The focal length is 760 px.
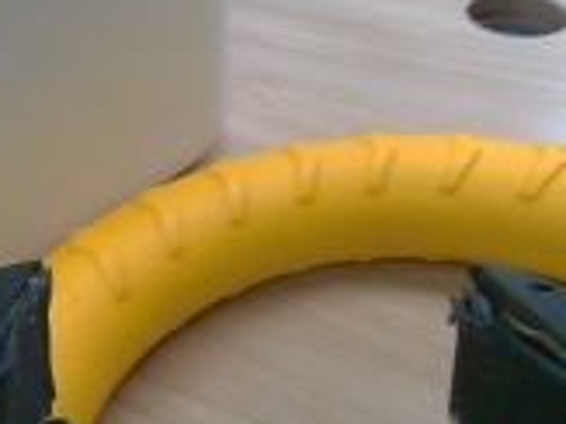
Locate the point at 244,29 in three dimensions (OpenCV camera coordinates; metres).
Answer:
(-0.021, -0.093, 0.396)

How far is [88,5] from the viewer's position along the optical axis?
0.22 m

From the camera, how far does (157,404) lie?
0.717 ft

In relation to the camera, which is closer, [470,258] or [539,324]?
[539,324]

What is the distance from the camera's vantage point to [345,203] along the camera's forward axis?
24.4 centimetres

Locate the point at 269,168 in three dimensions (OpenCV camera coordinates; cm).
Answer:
(-0.5, -1.4, 24.5)

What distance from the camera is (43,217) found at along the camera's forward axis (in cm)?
24.0

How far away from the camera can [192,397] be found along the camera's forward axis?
22.1 cm

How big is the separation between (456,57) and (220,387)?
220mm

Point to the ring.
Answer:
(425, 185)

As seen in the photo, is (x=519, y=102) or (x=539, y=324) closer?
(x=539, y=324)

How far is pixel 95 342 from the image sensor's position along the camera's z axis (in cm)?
20.0

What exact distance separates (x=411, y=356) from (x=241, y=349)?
5.2 centimetres

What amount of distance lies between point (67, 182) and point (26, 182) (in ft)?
0.06

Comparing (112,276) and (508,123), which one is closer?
(112,276)

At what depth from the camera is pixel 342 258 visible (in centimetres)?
25.7

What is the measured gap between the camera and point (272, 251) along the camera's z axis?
0.24m
